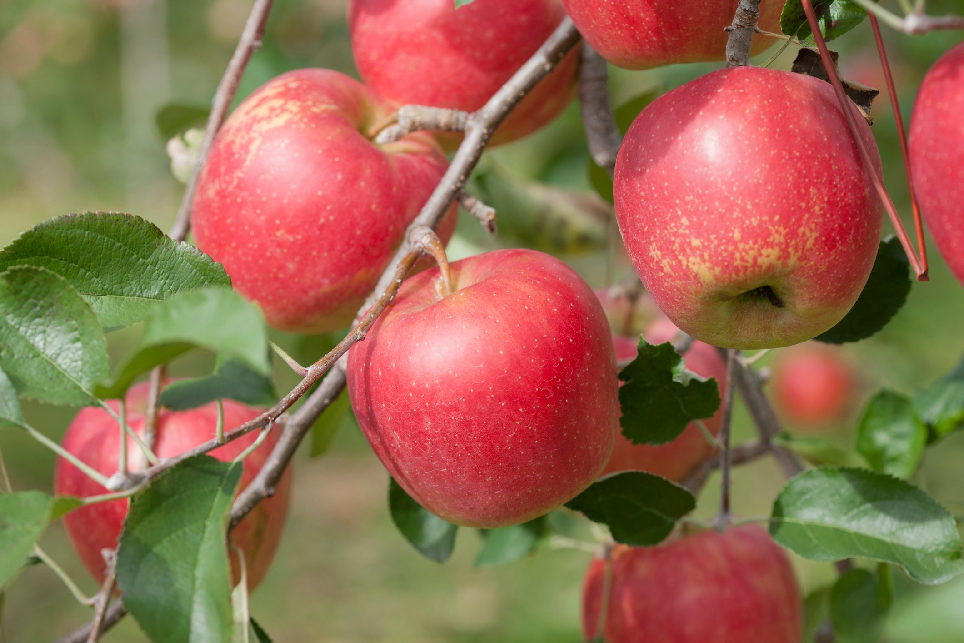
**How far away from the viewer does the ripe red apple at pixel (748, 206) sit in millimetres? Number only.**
352

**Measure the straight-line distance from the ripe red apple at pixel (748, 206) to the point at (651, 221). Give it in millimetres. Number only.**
31

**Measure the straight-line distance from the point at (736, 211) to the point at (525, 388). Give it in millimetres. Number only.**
85

